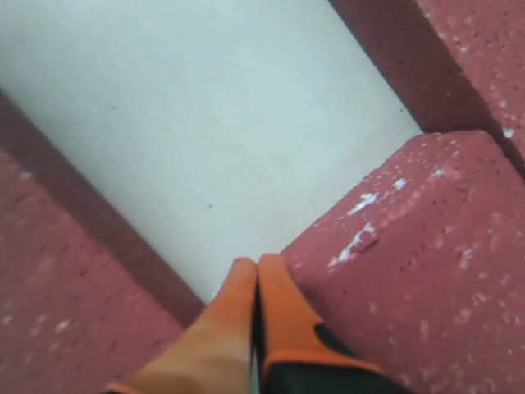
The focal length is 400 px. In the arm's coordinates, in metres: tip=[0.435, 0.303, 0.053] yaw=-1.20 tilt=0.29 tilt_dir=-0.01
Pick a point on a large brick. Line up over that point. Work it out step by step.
Large brick: at (411, 267)
Going straight down, the gripper lands at: (241, 234)
Gap right in the picture ≈ 0.060 m
Gap up in the picture ≈ -0.003 m
Picture right, in the arm's axes = (cos(yaw), sin(yaw)) = (cos(-1.20), sin(-1.20)) = (0.362, -0.932)
Picture up, in the arm's axes = (-sin(yaw), cos(yaw)) = (0.932, 0.362)
Move = gap right * picture right + gap up * picture up = 0.060 * (0.362, -0.932) + (-0.003) * (0.932, 0.362) = (0.019, -0.057) m
Goal = tip + move = (0.435, 0.303) + (0.019, -0.057) = (0.454, 0.246) m
Length of the move = sqrt(0.019^2 + (-0.057)^2) = 0.060 m
Lined up before the move (within 0.02 m)? 0.060 >= 0.02, so no
